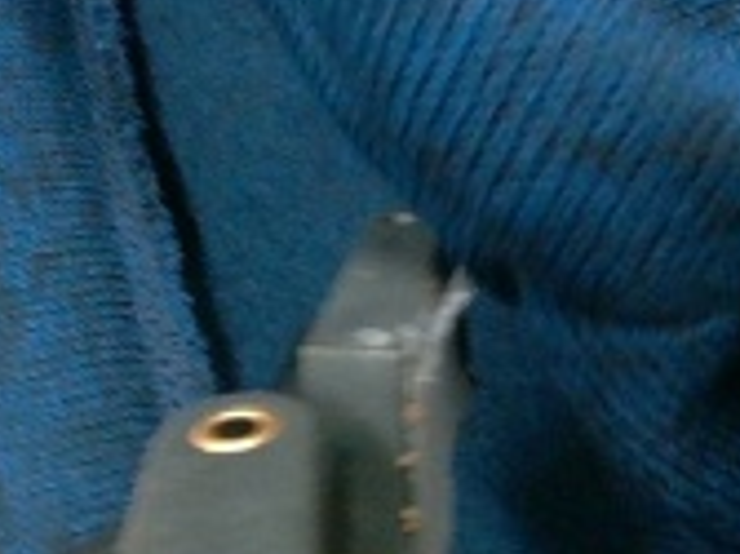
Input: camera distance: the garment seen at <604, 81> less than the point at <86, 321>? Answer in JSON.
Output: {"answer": true}
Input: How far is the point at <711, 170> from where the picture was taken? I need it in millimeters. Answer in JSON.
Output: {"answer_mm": 76}
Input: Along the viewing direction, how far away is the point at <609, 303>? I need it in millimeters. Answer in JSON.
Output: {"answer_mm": 85}
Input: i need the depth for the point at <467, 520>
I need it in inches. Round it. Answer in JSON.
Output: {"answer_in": 4}
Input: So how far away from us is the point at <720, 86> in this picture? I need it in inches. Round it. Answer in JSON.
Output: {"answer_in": 3}
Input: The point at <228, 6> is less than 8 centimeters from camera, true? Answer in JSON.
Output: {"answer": false}
